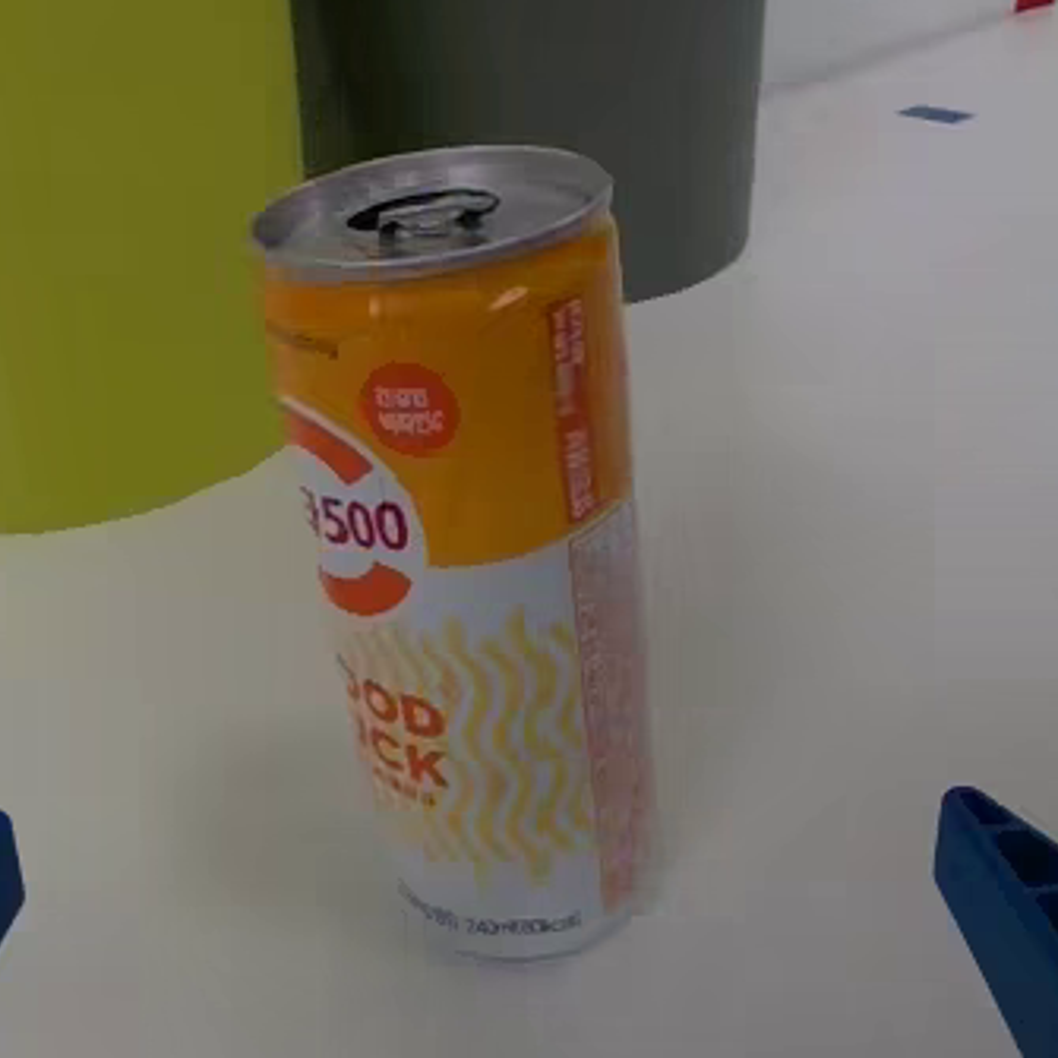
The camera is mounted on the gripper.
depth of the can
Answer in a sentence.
It's roughly 6.9 in from the lens.
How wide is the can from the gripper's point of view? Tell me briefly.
1.9 in or so.
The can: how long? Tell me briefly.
Roughly 5.3 in.
